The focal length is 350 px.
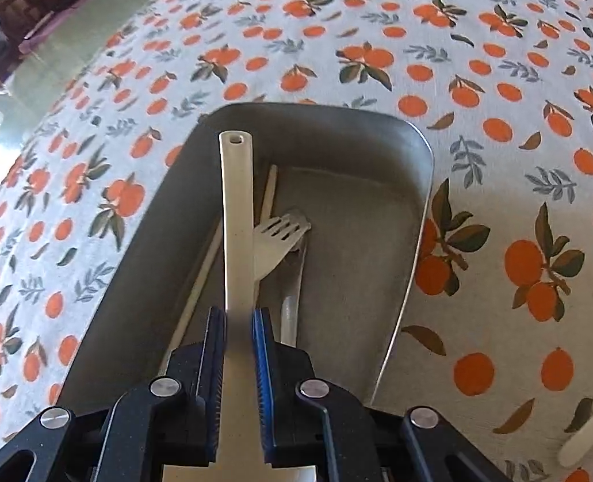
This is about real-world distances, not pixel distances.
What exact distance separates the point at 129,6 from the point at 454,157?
588 mm

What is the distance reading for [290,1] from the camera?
0.327 meters

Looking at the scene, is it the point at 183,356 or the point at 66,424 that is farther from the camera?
the point at 183,356

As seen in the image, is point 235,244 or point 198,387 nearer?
point 198,387

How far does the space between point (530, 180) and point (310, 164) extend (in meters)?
0.139

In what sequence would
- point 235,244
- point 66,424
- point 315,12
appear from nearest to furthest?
point 66,424
point 235,244
point 315,12

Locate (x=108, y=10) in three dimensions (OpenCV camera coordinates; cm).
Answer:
(-33.3, -43.8, 49.2)

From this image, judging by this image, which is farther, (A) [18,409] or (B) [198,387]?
(A) [18,409]

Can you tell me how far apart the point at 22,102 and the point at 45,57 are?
0.157 meters

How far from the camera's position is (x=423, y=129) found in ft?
0.695

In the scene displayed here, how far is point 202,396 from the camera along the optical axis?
7.8 cm

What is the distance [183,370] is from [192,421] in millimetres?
19

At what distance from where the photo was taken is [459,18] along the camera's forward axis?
10.22 inches

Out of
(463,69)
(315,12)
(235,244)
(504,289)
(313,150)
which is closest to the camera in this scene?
(235,244)

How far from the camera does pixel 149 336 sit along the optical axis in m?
0.170

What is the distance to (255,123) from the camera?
18.6 cm

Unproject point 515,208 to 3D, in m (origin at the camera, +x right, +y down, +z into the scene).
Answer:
(0.127, -0.017, 0.175)

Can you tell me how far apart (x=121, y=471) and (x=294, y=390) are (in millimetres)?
46

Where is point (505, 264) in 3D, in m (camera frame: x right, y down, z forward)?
(0.112, 0.013, 0.164)

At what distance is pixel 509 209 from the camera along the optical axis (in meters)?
0.176

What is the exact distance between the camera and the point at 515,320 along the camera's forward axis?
0.494 ft

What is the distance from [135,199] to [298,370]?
0.198 metres

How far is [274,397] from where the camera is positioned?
0.080 meters
